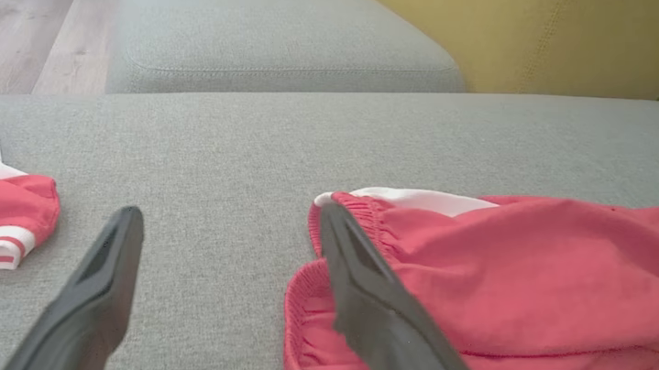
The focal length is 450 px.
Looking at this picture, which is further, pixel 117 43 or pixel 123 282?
pixel 117 43

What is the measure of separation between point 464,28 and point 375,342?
841 millimetres

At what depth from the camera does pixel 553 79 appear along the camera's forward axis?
760 millimetres

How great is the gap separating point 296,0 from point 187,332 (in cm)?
73.6

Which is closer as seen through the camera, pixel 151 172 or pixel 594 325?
pixel 594 325

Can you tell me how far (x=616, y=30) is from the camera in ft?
2.403

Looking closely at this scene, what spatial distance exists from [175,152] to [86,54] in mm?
1318

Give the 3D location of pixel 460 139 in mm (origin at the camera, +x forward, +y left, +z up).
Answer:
(433, -114, 41)

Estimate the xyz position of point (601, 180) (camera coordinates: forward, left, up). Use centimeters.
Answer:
(41.5, -21.7, 0.4)

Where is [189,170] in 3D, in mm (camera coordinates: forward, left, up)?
(325, 105, 11)

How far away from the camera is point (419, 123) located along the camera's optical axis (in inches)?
17.94

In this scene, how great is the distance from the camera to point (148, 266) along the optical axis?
24.5 centimetres

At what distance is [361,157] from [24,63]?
1.376 metres

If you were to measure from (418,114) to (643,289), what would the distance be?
0.256 metres

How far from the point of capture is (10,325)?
0.650ft

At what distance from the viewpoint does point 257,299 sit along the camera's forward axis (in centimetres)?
24.5

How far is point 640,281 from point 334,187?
0.582 ft

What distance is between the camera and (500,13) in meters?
0.767

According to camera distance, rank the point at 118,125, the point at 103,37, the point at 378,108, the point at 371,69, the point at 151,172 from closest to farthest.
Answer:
the point at 151,172, the point at 118,125, the point at 378,108, the point at 371,69, the point at 103,37

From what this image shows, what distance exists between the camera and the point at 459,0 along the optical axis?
84.8 cm

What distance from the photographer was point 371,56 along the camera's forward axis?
71.2 centimetres

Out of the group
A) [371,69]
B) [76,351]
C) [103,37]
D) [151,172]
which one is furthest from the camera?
[103,37]

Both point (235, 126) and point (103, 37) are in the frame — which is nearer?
point (235, 126)
